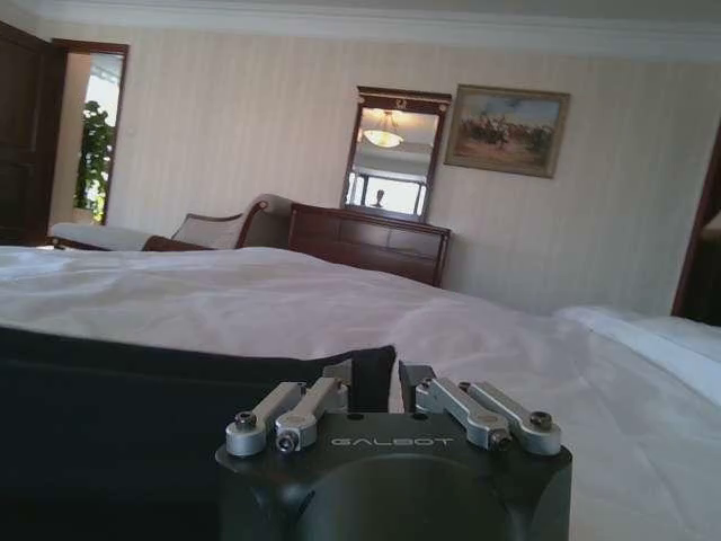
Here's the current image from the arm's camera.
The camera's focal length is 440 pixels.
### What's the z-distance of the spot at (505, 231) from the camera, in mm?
The camera is 3305 millimetres from the spot at (505, 231).

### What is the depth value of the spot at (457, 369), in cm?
That's 49.1 centimetres.

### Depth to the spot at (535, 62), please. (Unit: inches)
I'd estimate 126.1 inches.

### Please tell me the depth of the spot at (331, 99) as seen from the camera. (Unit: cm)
The depth is 362.7 centimetres.

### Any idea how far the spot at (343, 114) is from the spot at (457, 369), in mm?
Roughly 3430 millimetres in a straight line.

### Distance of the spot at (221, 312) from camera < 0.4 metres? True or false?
false

